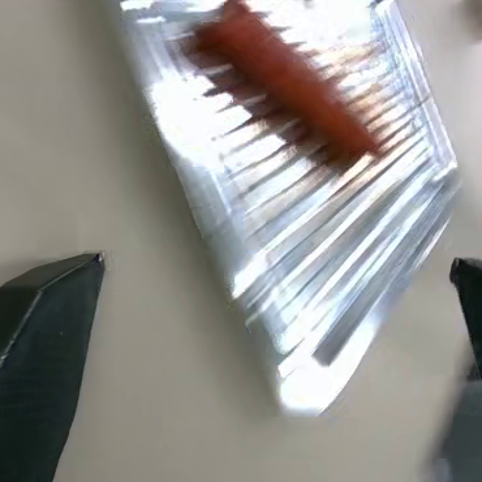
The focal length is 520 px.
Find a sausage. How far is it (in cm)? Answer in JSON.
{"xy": [240, 37], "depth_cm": 14.8}
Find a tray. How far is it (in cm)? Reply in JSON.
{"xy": [318, 239], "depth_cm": 16.8}
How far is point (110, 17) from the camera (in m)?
0.121
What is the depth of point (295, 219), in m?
0.161
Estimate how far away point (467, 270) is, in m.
0.096
